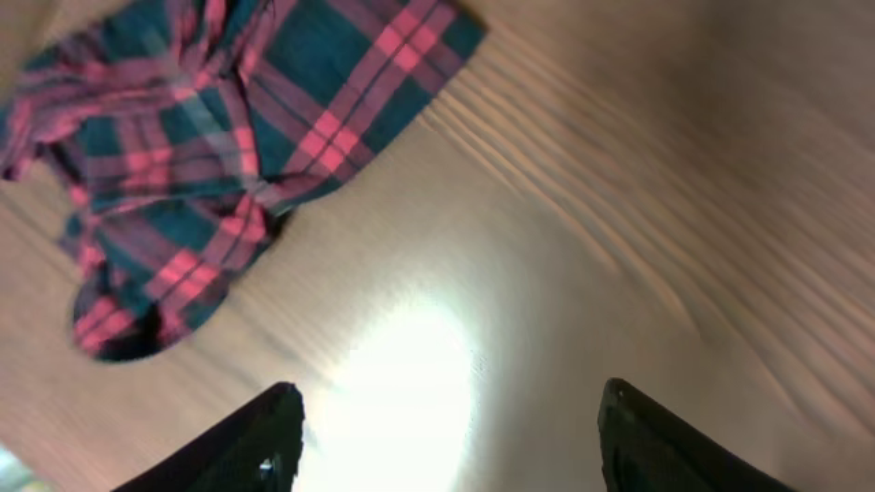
fingertips to the dark garment at (x=201, y=114) along approach axis (cm): 24.2
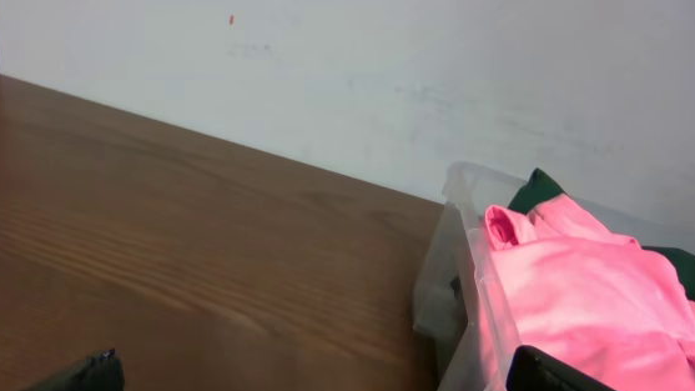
fingertips to the pink garment at (x=602, y=311) along approach axis (cm): 9.8
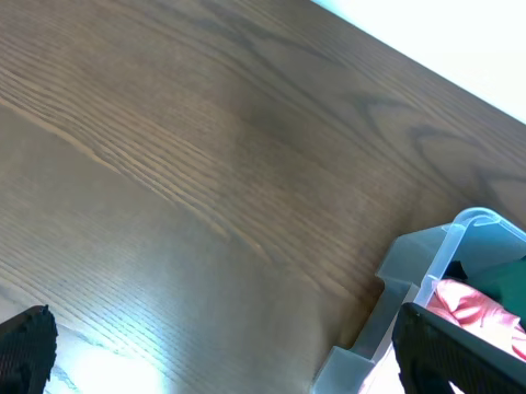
fingertips to the green garment at (x=523, y=284) along approach axis (cm): 18.8
